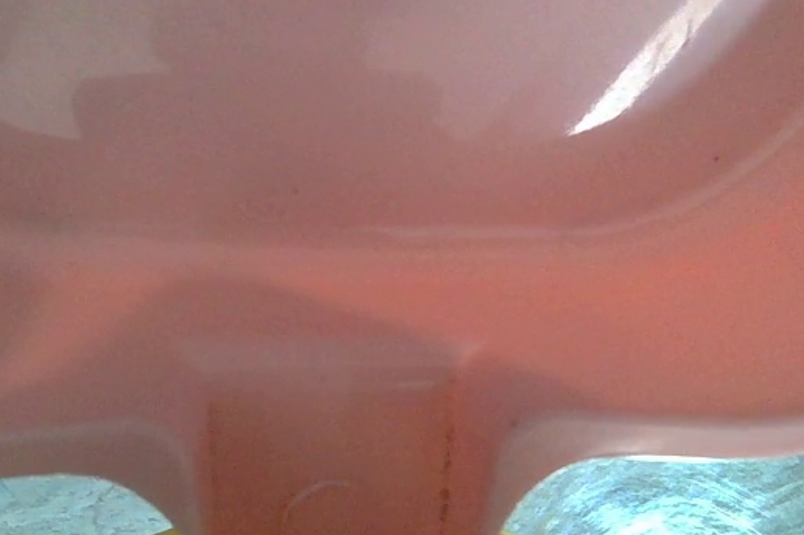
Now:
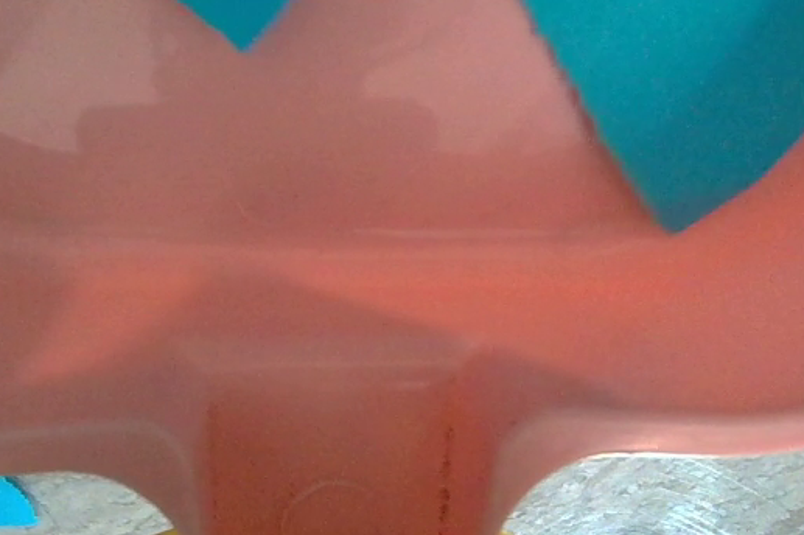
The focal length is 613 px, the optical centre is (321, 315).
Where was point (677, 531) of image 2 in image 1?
[676, 482]
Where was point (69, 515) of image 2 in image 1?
[27, 489]
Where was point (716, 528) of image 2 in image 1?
[718, 477]
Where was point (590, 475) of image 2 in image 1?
hidden
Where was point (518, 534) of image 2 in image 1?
hidden
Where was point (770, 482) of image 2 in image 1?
hidden
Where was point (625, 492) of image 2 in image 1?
hidden
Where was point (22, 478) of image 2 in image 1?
out of view
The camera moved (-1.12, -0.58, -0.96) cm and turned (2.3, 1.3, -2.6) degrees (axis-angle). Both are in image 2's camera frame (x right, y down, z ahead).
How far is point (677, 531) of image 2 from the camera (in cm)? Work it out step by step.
Same point in image 1: (676, 482)
Lens distortion: small
Corrected for the turn = (676, 482) rotated by (-2.3, -1.3, 2.6) degrees = (653, 522)
Shift in x = 653 − 677 = -24 px
Pixels from centre = 653 − 321 = 332 px
Depth = (focal length × move right − pixels from centre × move ahead) / shift = (613 × (-1.12) − 332 × (-0.96)) / (-24) = (-686.56 − (-318.72)) / (-24) = -367.84 / (-24) = 15.3 cm
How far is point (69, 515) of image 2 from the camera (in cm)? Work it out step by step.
Same point in image 1: (27, 489)
Lens distortion: small
Corrected for the turn = (27, 489) rotated by (-2.3, -1.3, 2.6) degrees = (-2, 504)
Shift in x = -2 − 69 = -71 px
Pixels from centre = -2 − 321 = -323 px
Depth = (focal length × move right − pixels from centre × move ahead) / shift = (613 × (-1.12) − (-323) × (-0.96)) / (-71) = (-686.56 − 310.08) / (-71) = -996.64 / (-71) = 14.0 cm
